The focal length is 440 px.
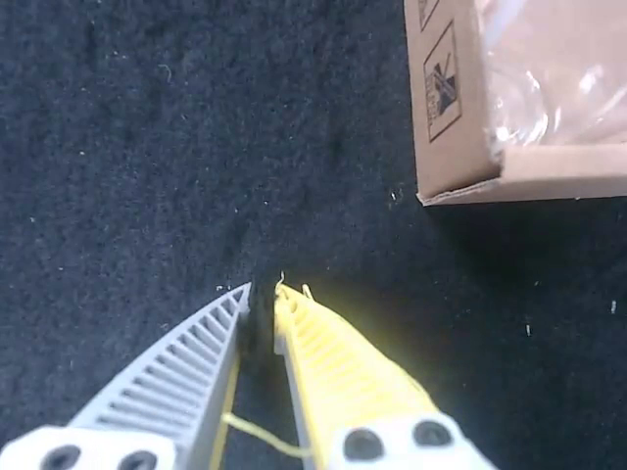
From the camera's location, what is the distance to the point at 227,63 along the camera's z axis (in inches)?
6.34

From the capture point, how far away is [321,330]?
0.112 metres

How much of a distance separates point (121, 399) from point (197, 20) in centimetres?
13.3

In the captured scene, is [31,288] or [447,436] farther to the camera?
[31,288]

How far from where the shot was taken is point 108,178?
15.7 centimetres

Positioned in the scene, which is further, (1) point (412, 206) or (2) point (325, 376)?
(1) point (412, 206)

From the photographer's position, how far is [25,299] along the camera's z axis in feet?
0.500

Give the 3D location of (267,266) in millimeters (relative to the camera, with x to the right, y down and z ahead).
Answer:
(-12, 13, 155)

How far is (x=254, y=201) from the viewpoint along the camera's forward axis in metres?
0.157

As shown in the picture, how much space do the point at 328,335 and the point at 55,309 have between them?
0.100 metres

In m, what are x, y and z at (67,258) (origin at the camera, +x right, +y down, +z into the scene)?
(-0.081, 0.010, 0.154)

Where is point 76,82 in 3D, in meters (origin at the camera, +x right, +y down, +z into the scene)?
(-0.080, -0.052, 0.159)

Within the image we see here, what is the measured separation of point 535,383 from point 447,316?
3.7cm

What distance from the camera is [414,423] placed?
7.7 centimetres

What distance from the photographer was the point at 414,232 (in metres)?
0.156

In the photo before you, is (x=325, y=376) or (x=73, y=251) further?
(x=73, y=251)

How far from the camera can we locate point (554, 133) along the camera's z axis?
147 millimetres

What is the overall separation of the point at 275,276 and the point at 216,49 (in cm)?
8.5

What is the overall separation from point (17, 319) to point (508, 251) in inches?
6.71

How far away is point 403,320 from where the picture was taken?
0.153m

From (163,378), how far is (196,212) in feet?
0.240
